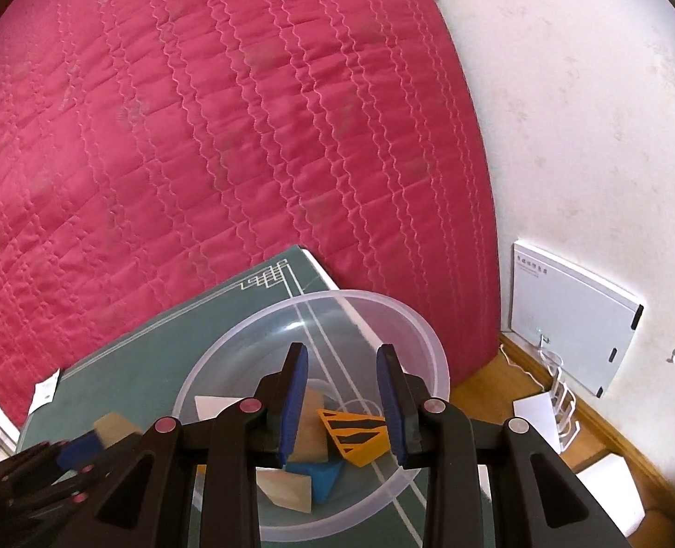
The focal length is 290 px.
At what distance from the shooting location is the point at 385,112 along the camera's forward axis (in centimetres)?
48.0

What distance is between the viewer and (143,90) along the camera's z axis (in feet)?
1.07

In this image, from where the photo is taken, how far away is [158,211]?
1.361 feet

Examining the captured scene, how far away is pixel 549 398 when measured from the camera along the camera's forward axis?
655mm

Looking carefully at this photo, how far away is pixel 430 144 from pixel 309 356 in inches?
19.45

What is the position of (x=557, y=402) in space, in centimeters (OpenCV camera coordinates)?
(65.5, 38.2, 59.6)

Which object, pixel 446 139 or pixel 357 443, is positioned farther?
pixel 446 139

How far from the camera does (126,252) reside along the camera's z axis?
0.41m

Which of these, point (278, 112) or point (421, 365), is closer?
point (421, 365)

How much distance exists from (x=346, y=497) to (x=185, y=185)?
0.48m

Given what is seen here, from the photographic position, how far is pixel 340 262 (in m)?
0.55

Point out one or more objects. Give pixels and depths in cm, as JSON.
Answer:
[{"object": "wooden floor", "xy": [501, 380], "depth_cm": 82.5}, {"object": "blue block", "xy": [327, 479], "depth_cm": 14.3}, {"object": "pale wooden wedge", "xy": [288, 491], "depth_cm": 12.9}, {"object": "white panel", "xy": [575, 315], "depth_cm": 51.4}, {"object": "striped orange block", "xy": [357, 435], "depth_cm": 14.7}]

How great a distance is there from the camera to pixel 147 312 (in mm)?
458

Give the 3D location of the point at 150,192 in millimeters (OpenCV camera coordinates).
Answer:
(-318, -139, 398)

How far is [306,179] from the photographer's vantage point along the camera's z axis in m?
0.49

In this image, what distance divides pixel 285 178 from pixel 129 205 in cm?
28.7

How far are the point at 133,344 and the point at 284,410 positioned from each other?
0.47m
